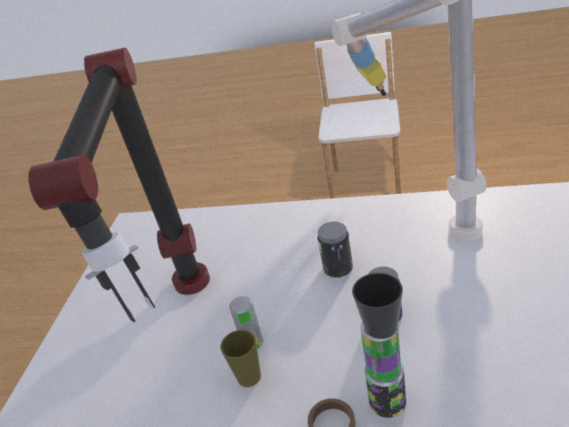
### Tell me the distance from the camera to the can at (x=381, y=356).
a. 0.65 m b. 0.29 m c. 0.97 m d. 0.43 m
c.

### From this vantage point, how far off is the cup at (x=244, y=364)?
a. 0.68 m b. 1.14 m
b.

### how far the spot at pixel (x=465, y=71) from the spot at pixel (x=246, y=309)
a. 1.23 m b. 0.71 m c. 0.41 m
b.

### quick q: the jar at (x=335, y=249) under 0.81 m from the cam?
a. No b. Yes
a.

